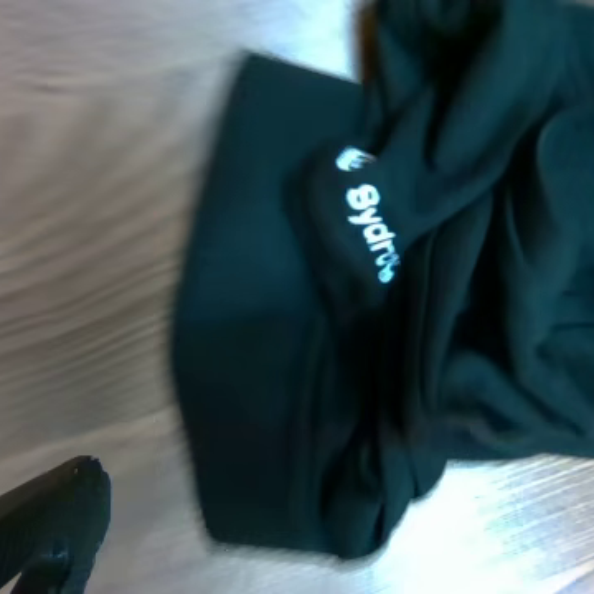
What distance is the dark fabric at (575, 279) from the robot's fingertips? Around 0.183 m, I'd say.
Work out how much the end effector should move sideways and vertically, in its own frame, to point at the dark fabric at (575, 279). It's 0.096 m to the right and 0.028 m down.
